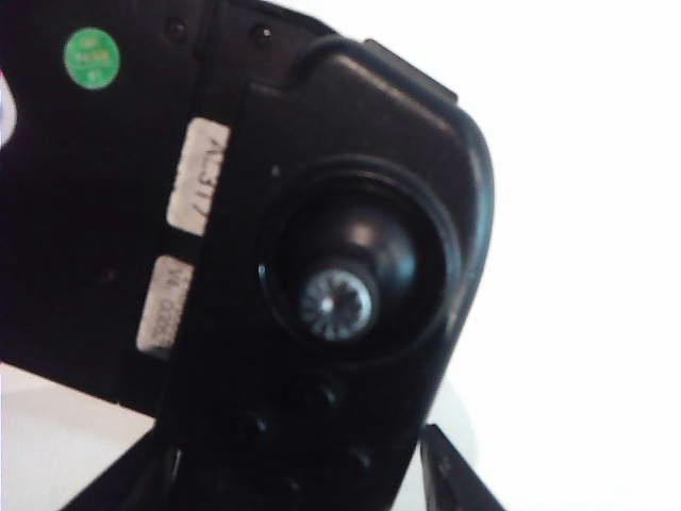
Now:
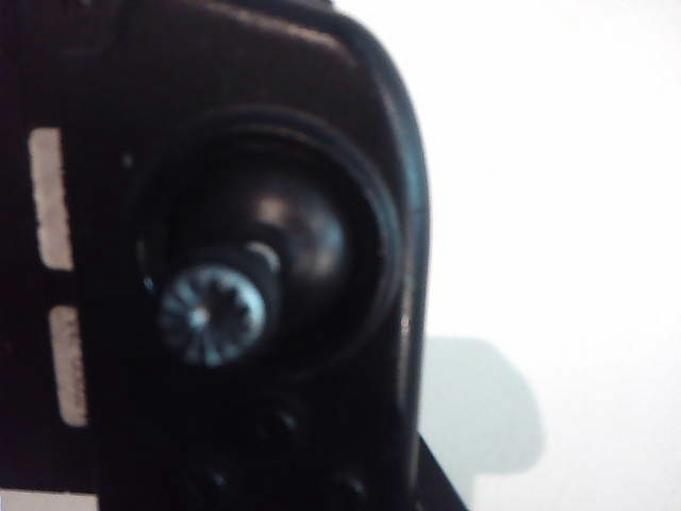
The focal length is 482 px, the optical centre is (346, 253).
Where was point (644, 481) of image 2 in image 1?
out of view
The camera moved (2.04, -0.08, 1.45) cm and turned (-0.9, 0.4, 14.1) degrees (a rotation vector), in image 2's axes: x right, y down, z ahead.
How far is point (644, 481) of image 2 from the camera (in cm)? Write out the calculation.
Match in image 1: out of view, so can't triangulate
Estimated depth: about 11.8 cm
